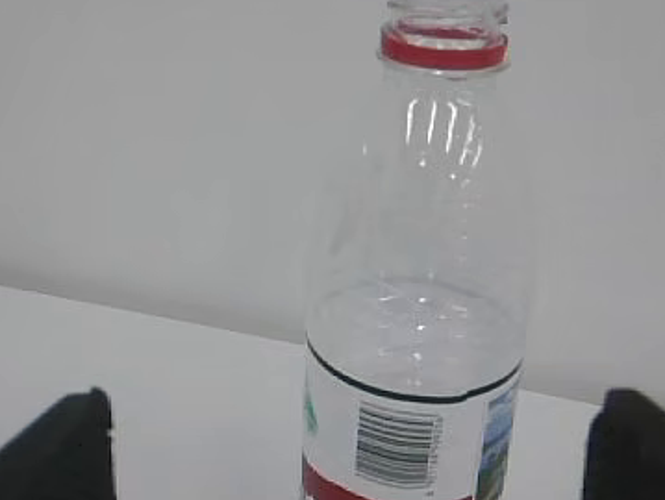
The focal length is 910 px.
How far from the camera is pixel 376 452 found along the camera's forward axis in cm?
24.8

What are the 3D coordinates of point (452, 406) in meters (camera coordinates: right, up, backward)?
(0.032, -0.041, -0.240)

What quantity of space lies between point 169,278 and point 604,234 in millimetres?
240

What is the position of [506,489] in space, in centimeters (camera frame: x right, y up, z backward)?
(7.5, -10.4, -39.5)

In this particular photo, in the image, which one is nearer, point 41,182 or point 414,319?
point 414,319

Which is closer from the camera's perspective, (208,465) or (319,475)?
(319,475)

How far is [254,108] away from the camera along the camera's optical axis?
0.457m

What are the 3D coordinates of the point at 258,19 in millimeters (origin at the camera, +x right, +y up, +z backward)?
(-36, 111, -435)

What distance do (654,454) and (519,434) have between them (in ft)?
1.130

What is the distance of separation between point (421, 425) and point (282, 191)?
0.249 meters

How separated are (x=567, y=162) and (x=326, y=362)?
218mm

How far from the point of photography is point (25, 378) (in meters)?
0.455

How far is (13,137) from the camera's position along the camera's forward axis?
20.00 inches

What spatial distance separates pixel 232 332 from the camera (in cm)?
50.0

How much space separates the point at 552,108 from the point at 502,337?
19.9 cm

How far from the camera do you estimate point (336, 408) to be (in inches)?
9.82

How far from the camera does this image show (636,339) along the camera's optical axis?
450mm

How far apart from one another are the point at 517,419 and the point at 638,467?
351mm

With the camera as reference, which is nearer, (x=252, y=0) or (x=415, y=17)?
(x=415, y=17)

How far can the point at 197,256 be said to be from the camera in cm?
50.6

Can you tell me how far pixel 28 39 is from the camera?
478 millimetres
